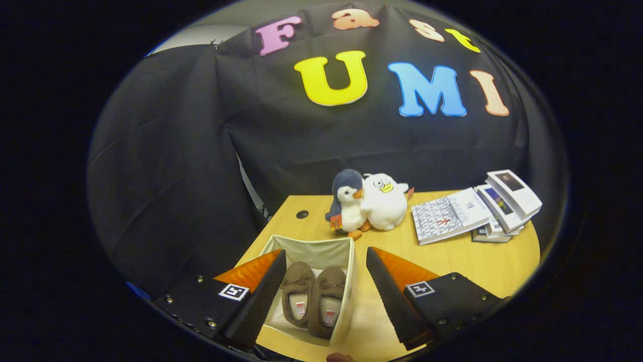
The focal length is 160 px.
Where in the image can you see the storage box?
(350, 284)

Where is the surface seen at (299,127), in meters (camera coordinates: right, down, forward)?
(-0.114, -0.267, 0.639)

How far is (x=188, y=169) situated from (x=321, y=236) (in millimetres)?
623

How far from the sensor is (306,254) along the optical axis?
0.33 m

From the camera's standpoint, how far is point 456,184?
0.61 m

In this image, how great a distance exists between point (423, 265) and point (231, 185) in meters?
0.86

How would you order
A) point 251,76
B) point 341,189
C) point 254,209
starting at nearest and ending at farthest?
1. point 341,189
2. point 251,76
3. point 254,209

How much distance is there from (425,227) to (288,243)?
1.264 ft

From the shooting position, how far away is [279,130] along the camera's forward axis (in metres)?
0.65

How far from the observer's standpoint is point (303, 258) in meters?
0.34

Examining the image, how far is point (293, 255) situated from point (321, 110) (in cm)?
58.8

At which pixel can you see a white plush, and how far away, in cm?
(384,201), 43.0 cm

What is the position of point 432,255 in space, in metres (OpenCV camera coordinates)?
(0.296, 0.228, 0.332)

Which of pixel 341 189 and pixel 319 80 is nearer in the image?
pixel 341 189

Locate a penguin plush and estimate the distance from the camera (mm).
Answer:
(347, 203), 436 mm

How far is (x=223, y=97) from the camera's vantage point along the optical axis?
1.797 ft

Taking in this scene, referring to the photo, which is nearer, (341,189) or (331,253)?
(331,253)

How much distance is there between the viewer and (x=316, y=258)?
33.0 cm

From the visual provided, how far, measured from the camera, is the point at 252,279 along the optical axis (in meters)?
0.09

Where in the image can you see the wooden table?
(452, 262)

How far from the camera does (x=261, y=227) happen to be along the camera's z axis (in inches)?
36.01
